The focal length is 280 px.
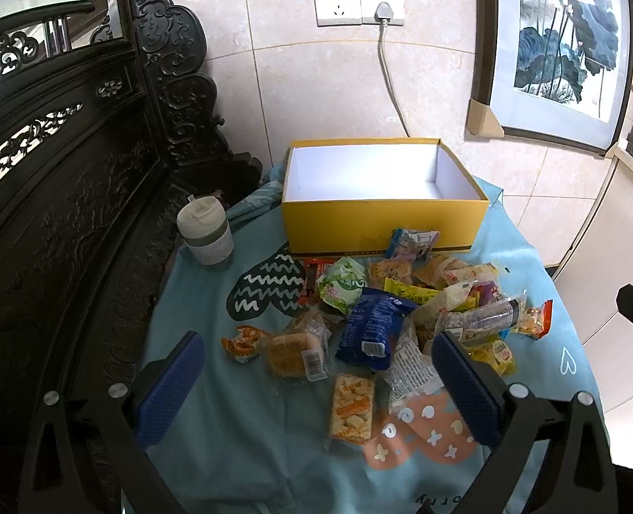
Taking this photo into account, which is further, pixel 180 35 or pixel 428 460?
pixel 180 35

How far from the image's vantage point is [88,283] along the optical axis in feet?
0.908

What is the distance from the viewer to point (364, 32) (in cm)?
40.2

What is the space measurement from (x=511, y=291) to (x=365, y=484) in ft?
1.223

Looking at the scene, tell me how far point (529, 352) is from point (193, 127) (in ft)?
2.309

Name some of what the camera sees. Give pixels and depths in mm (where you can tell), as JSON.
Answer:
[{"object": "cord", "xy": [386, 58]}, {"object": "green packet", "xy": [341, 284], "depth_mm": 393}, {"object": "cracker bar", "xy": [352, 406], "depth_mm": 276}, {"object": "dark blue bag", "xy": [372, 327], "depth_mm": 307}, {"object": "clear-wrapped cake", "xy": [293, 354]}, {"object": "white lidded cup", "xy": [205, 233], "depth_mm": 398}]

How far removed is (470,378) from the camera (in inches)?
2.93

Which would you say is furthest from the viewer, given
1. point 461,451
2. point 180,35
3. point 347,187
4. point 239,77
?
point 347,187

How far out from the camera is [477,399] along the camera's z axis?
0.223ft

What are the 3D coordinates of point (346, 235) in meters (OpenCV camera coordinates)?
(0.046, -0.033, 0.427)

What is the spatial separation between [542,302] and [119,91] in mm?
810

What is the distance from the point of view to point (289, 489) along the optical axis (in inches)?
8.85

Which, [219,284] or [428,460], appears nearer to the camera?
[428,460]

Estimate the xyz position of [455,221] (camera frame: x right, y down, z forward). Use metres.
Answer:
(0.222, -0.056, 0.400)

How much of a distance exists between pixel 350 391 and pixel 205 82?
537 millimetres

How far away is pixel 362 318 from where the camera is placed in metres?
0.331

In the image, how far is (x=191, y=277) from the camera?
449 mm

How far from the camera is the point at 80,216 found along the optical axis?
0.873 feet
